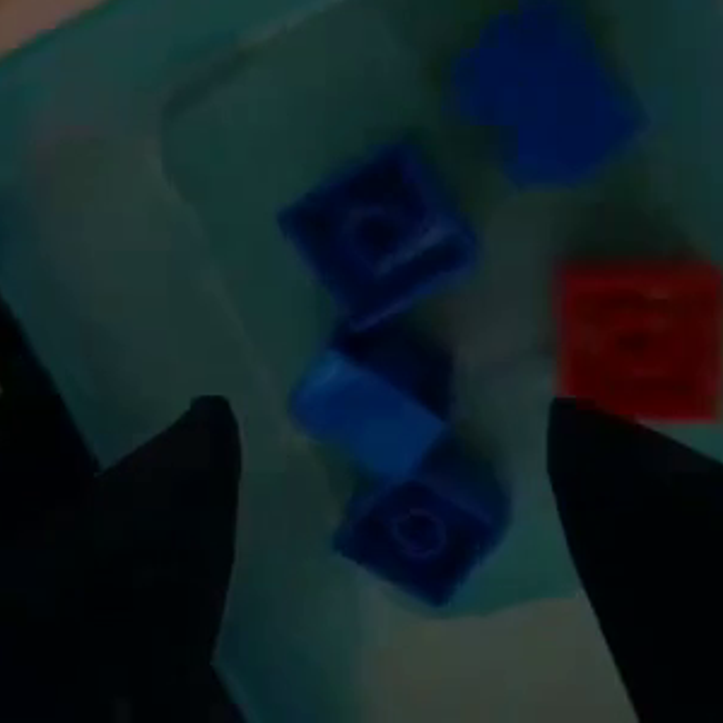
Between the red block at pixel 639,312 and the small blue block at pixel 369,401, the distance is 0.061 meters.
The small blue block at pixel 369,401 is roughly 0.032 meters across.
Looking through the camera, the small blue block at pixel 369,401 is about 0.176 meters away.
